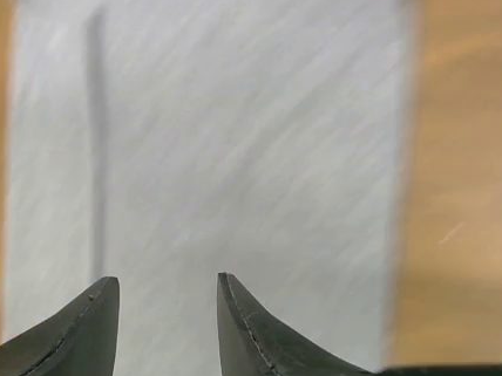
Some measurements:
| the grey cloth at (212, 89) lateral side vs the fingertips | Right. |
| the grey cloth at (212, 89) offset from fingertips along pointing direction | 198 mm. |
